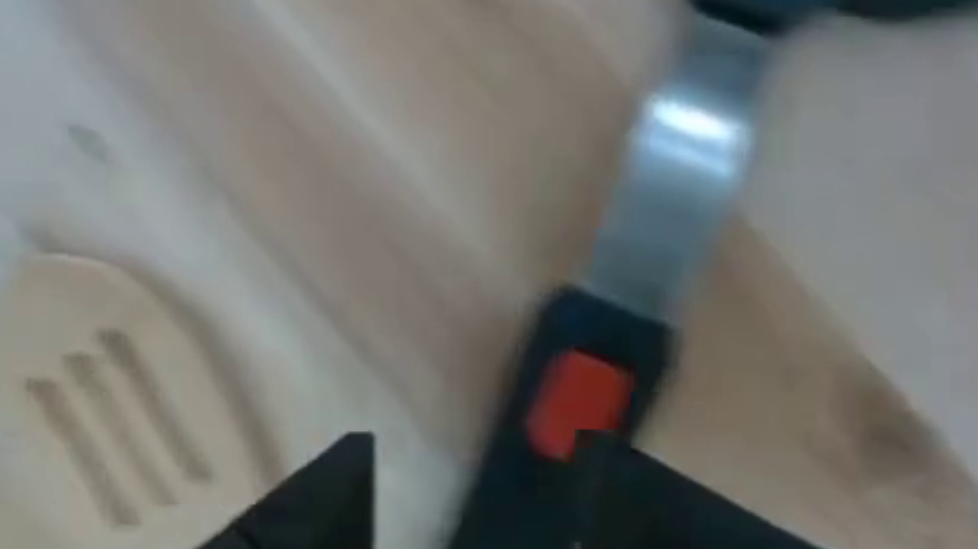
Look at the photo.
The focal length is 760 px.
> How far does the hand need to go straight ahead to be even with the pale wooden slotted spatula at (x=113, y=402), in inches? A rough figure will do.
3in
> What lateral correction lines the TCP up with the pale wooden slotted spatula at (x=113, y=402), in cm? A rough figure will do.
left: 8cm
